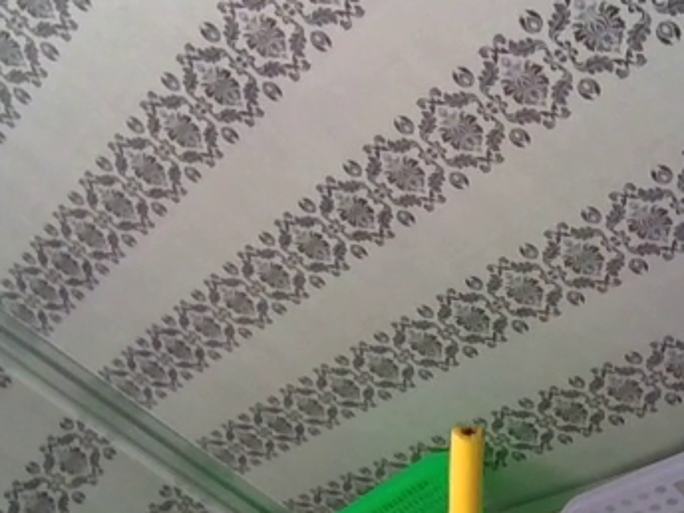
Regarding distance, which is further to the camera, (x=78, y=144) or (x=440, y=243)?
(x=78, y=144)

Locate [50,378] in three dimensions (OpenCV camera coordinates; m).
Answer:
(-0.314, 0.135, 0.894)

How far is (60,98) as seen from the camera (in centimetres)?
66.0

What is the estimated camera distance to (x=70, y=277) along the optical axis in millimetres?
812

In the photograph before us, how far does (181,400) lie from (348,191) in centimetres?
39.3

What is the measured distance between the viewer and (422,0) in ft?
1.62

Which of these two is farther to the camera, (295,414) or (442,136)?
(295,414)

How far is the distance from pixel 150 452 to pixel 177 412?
63 mm

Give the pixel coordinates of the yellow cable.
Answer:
(458, 510)

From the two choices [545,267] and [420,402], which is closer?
[545,267]

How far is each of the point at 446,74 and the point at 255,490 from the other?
0.62 metres

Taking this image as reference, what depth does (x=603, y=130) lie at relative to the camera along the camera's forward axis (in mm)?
501

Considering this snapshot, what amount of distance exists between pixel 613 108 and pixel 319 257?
0.924 ft

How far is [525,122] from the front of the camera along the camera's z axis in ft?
1.70

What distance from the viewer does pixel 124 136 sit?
662 millimetres

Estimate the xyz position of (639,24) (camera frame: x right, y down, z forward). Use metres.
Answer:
(0.175, -0.137, 0.450)

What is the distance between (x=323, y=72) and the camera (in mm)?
556

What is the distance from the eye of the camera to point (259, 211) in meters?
0.66
